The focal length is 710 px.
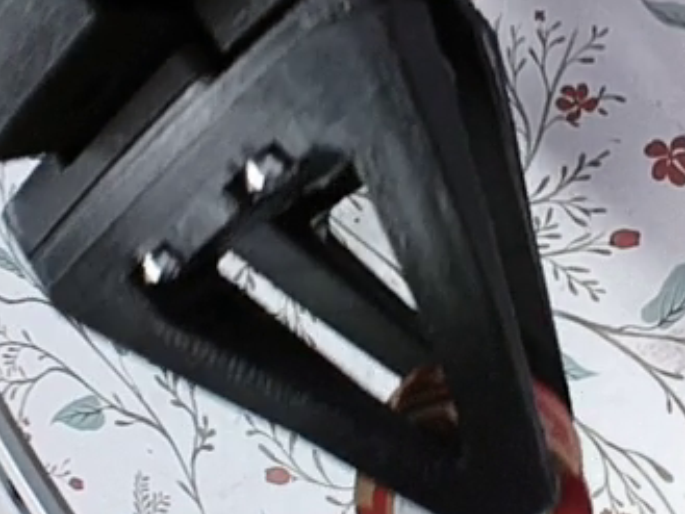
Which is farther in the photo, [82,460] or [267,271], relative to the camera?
[82,460]

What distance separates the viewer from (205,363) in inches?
3.85

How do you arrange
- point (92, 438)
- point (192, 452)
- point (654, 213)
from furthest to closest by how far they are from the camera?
point (92, 438)
point (192, 452)
point (654, 213)

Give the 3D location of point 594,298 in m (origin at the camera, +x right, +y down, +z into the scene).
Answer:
(0.078, 0.013, 0.211)

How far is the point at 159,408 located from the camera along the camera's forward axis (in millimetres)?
273

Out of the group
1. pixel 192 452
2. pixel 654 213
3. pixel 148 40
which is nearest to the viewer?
pixel 148 40

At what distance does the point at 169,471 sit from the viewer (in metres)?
0.271

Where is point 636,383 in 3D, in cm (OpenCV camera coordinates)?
(9.0, 4.0, 20.5)

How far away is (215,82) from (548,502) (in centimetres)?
7.5

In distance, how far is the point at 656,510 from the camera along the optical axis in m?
0.201

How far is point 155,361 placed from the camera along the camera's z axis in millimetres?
99

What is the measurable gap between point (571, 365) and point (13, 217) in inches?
6.72

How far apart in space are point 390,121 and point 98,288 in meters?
0.047

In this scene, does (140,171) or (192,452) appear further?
(192,452)

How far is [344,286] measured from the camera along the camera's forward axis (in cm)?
12.7

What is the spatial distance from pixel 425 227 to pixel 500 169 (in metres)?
0.034

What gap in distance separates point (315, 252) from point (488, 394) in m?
0.046

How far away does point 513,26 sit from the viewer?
0.223 m

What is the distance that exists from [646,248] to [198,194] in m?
0.162

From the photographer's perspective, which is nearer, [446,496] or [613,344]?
[446,496]

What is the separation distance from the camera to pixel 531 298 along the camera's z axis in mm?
115

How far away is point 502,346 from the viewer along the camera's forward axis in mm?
90

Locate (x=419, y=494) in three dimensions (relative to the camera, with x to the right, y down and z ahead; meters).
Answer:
(0.011, 0.035, 0.102)
